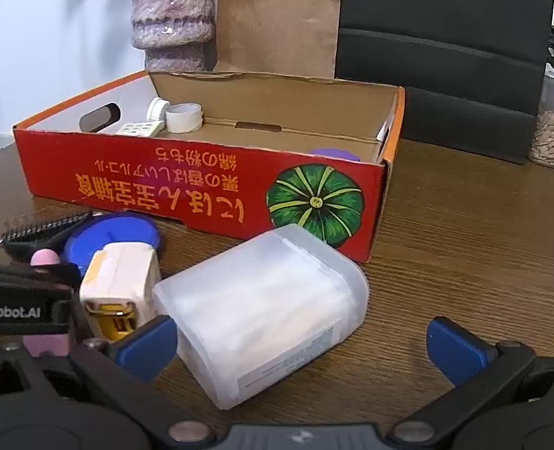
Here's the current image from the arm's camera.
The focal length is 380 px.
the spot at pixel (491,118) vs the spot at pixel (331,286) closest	spot at pixel (331,286)
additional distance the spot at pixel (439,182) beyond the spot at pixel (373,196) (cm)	13.2
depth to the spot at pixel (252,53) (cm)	51.7
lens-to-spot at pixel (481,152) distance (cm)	40.9
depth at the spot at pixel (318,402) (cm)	15.9
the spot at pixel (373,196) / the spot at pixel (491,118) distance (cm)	28.6
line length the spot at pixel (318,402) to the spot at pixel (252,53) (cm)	49.0
